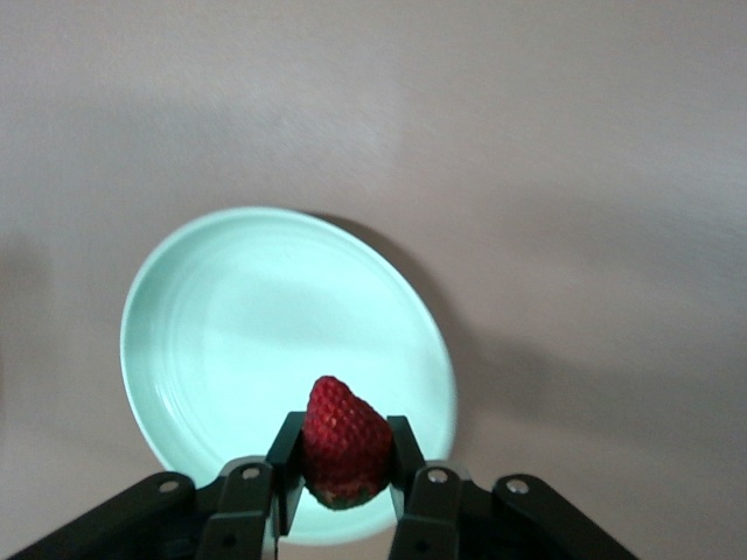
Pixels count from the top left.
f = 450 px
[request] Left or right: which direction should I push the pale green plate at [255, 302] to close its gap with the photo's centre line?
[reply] Right.
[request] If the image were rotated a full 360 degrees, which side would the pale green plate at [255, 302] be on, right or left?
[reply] Left.
